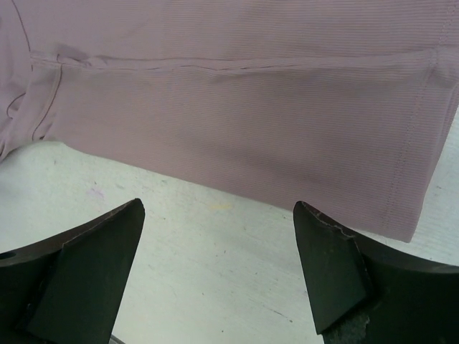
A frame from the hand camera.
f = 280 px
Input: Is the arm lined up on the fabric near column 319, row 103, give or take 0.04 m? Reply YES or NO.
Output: NO.
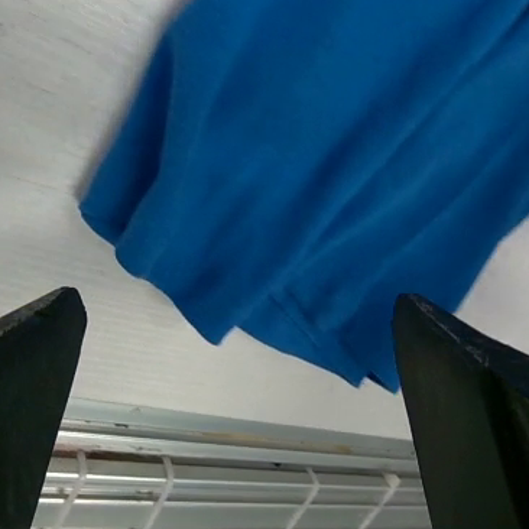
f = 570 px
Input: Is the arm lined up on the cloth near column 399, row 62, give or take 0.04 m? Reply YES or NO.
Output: NO.
